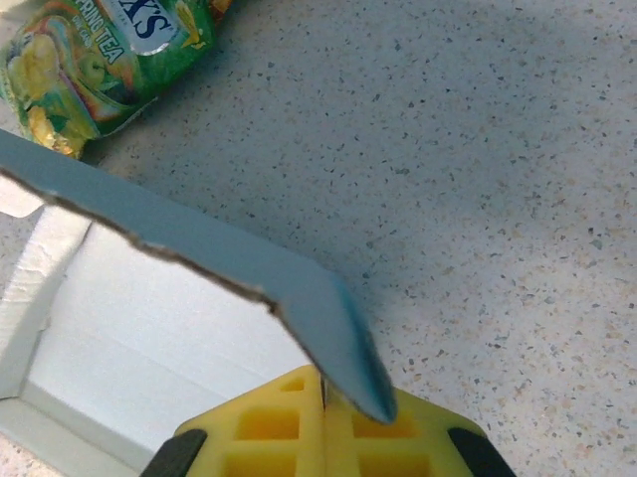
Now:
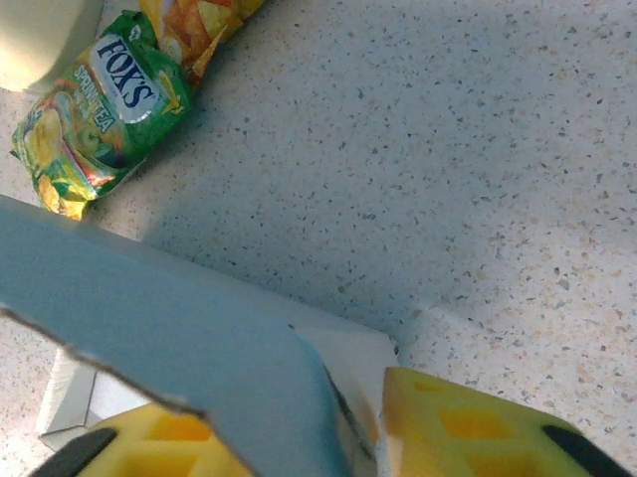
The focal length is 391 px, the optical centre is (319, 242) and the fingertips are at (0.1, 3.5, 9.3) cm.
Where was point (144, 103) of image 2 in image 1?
[160, 35]
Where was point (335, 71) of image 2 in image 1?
[371, 19]
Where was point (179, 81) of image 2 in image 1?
[203, 13]
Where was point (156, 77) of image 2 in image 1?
[172, 7]
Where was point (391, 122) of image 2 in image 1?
[429, 77]
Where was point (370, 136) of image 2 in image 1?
[407, 89]
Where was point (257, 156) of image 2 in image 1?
[281, 103]
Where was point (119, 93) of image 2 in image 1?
[130, 22]
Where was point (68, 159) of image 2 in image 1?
[67, 90]
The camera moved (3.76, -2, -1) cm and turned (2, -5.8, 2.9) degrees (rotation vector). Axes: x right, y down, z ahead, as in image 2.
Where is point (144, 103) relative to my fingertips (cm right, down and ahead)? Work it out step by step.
In image 1: (160, 35)
Lens distortion: small
With the camera's turn undone = (160, 35) rotated by (-2, 5.8, -2.9) degrees = (197, 66)
Parallax in x = 197 - 144 = 53 px
Pixels from centre = 197 - 319 = -122 px
Depth = (focal length * move right - pixels from centre * move ahead) / parallax = (391 * 3.76 - (-122) * (-1)) / 53 = (1470.16 - 122) / 53 = 1348.16 / 53 = 25.4 cm
Right of the camera ≈ -11.5 cm
Down from the camera ≈ -9.2 cm
From the fingertips = (right, down, depth) - fingertips = (-11.5, -9.2, 25.4) - (0.1, 3.5, 9.3) = (-11.6, -12.7, 16.1) cm
Would closing now pinch that exact spot? no
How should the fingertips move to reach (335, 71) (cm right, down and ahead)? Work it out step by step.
In image 1: (371, 19)
Lens distortion: small
With the camera's turn undone = (371, 19) rotated by (-2, 5.8, -2.9) degrees = (399, 30)
Parallax in x = 399 - 335 = 64 px
Pixels from centre = 399 - 319 = 80 px
Depth = (focal length * move right - pixels from centre * move ahead) / parallax = (391 * 3.76 - 80 * (-1)) / 64 = (1470.16 - (-80)) / 64 = 1550.16 / 64 = 24.2 cm
Right of the camera = (x - centre x) * depth / focal length = (335 - 319) * 24.2 / 391 = 1.0 cm
Down from the camera = (y - centre y) * depth / focal length = (71 - 242) * 24.2 / 391 = -10.6 cm
From the fingertips = (right, down, depth) - fingertips = (1.0, -10.6, 24.2) - (0.1, 3.5, 9.3) = (0.9, -14.1, 14.9) cm
Would closing now pinch that exact spot? no
